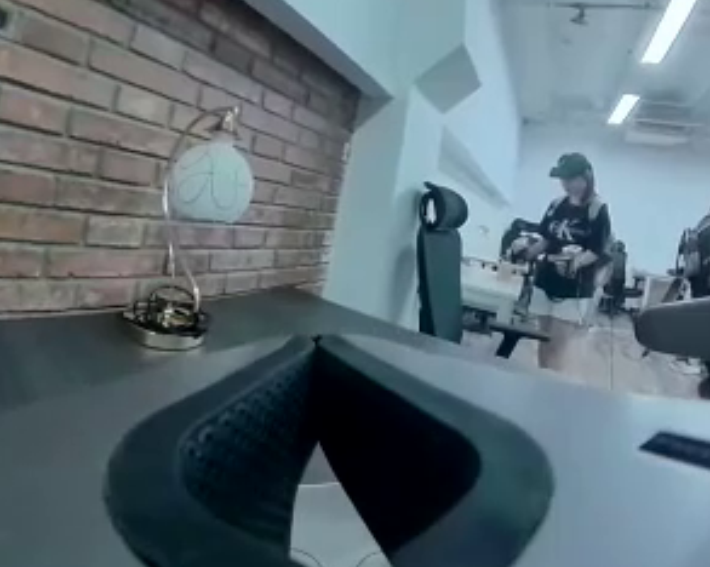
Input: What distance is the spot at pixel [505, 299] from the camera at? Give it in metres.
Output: 1.823 m
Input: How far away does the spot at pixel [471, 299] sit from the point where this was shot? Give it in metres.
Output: 1.899 m
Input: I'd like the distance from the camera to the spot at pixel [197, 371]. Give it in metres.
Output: 0.529 m
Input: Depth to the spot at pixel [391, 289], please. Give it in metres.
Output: 1.311 m
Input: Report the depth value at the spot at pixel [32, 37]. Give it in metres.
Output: 0.319 m
